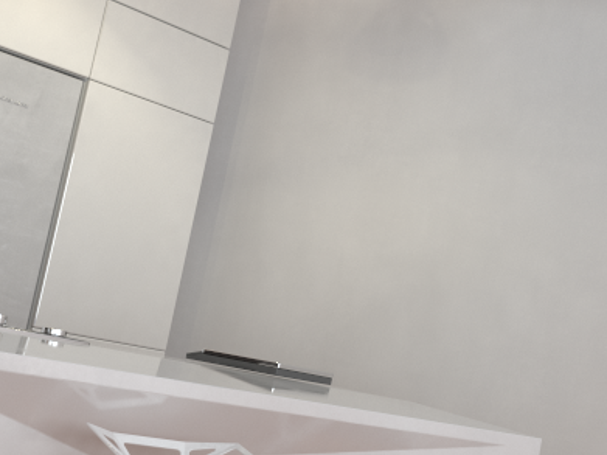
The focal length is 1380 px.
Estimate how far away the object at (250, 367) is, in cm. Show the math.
Endpoints: (187, 353), (331, 380)
Real size ≈ 42.8 cm
Size in the image = √((331 - 187)² + (380 - 353)²) = 147 px
Depth = focal length × real size / size in the image = 1380 × 42.8 / 147 = 401.8 cm
